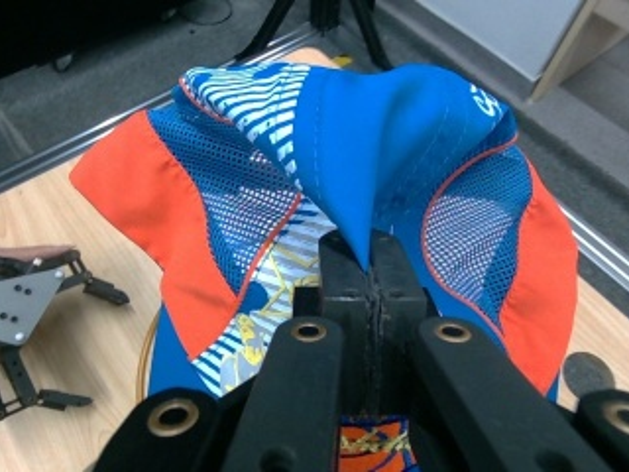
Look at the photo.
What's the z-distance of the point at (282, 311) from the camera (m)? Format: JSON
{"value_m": 0.123}

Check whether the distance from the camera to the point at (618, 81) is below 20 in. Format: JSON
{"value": false}

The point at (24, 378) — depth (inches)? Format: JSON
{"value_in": 13.6}

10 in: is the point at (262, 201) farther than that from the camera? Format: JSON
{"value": false}

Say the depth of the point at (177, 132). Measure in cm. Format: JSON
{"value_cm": 13.3}

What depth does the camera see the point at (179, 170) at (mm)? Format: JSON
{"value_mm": 139}

